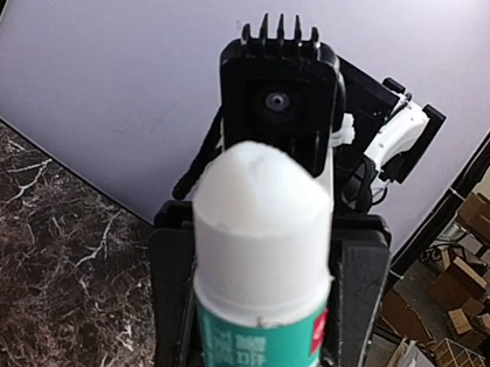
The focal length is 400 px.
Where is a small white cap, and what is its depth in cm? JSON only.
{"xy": [263, 214], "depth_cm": 5.5}
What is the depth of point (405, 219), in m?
0.75
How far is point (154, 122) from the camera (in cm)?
75.1
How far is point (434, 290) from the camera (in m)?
3.29
